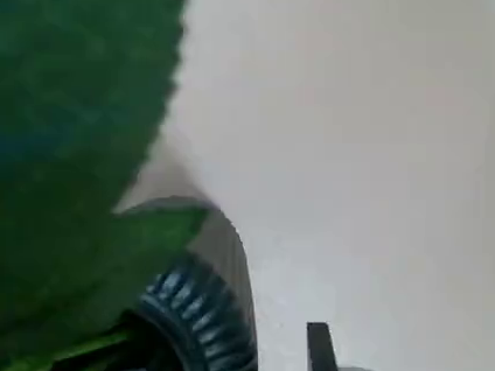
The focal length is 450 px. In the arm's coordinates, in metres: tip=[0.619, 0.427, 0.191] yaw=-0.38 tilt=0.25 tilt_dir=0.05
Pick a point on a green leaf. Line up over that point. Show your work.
Green leaf: pixel (32, 110)
Spot straight below the gripper: (253, 341)
Gap right in the image: about -0.105 m
Gap up in the image: about 0.095 m
Image right, in the arm's axes = (cos(yaw), sin(yaw)) = (cos(-0.38), sin(-0.38)) = (0.929, -0.371)
Image up, in the arm's axes = (-sin(yaw), cos(yaw)) = (0.371, 0.929)
Move = gap right * image right + gap up * image up = -0.105 * (0.929, -0.371) + 0.095 * (0.371, 0.929) = (-0.062, 0.127) m
New position = tip + move = (0.619, 0.427) + (-0.062, 0.127) = (0.557, 0.554) m
Length of the move = sqrt((-0.062)^2 + 0.127^2) = 0.141 m
Lined up before moving (within 0.02 m)? 0.141 >= 0.02, so no
